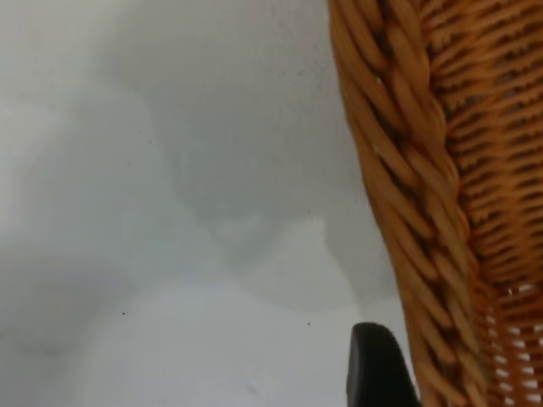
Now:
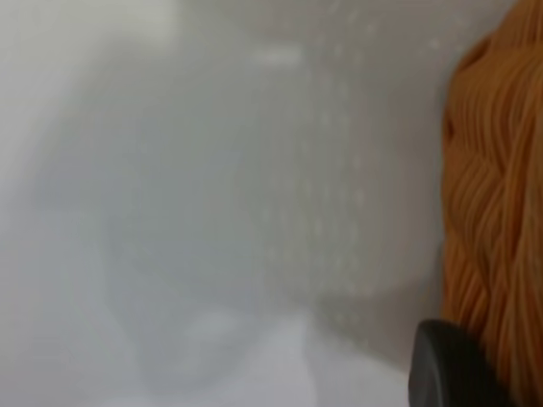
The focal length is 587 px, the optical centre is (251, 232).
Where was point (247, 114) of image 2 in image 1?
out of view
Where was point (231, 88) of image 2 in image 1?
out of view
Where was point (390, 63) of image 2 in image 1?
out of view
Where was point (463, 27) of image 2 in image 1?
out of view
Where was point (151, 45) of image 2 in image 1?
out of view
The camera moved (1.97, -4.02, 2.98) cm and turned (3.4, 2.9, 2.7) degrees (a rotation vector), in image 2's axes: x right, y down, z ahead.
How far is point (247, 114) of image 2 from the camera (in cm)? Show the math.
Match in image 1: out of view, so can't triangulate
Estimated depth ≈ 16.4 cm
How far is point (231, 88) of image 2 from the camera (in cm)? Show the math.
Match in image 1: out of view, so can't triangulate
Estimated depth ≈ 16.1 cm
